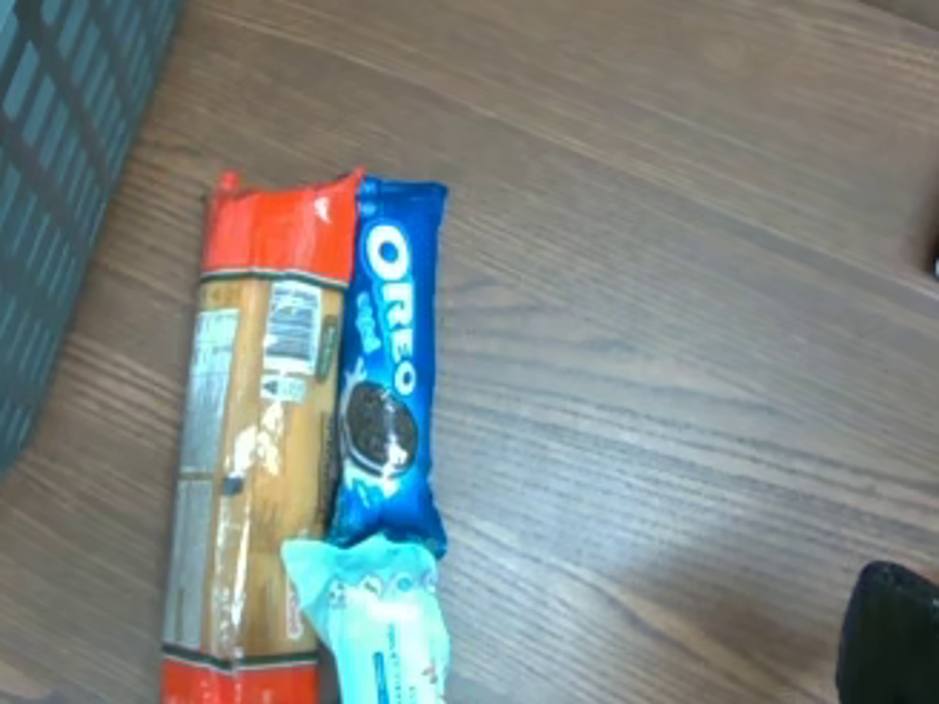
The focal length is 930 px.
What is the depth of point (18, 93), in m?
0.300
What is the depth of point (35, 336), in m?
0.416
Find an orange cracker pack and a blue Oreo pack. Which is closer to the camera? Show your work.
Orange cracker pack: at (239, 679), depth ≈ 40.6 cm
Blue Oreo pack: at (385, 356), depth ≈ 46.1 cm
Compare the depths: 40.6 < 46.1
Closer to the camera: orange cracker pack
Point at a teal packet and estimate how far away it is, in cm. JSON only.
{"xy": [367, 585], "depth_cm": 42.3}
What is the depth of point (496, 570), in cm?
47.0
